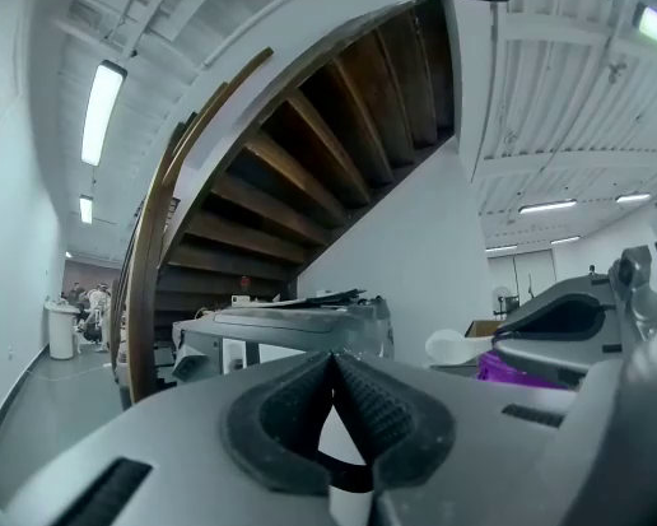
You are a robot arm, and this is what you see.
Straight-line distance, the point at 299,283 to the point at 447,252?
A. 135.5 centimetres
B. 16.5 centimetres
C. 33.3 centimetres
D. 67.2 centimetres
A. 135.5 centimetres
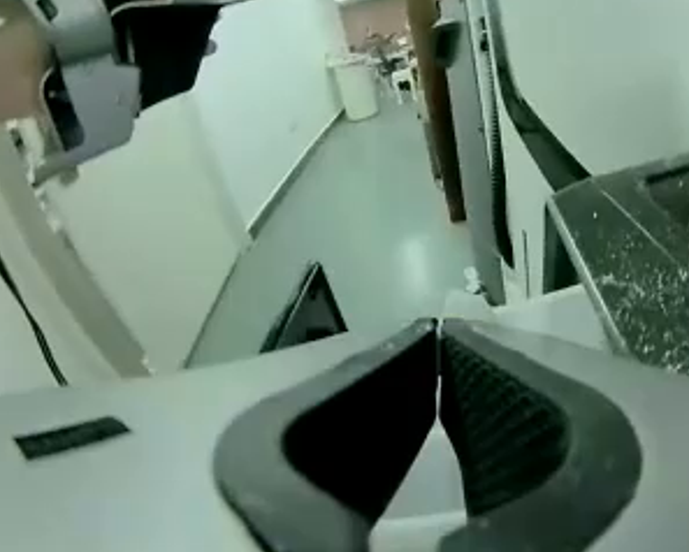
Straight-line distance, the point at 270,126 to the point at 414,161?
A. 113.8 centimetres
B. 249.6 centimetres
A. 113.8 centimetres
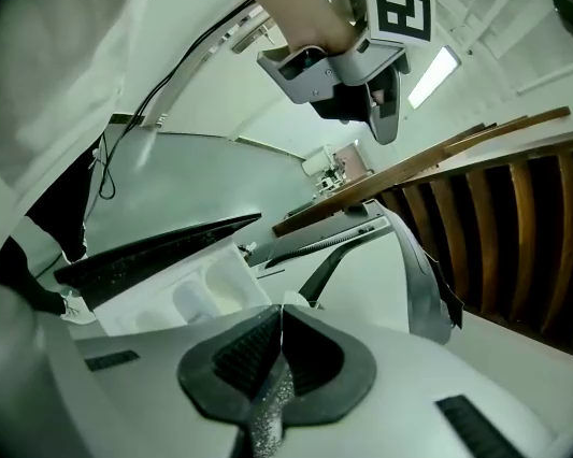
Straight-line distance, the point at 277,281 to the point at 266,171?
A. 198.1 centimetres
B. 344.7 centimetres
A. 198.1 centimetres
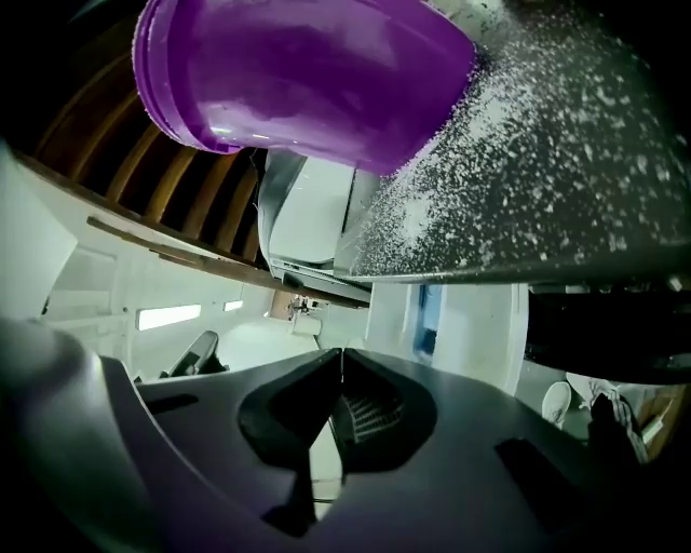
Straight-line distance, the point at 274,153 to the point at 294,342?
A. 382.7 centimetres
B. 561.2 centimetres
A. 382.7 centimetres
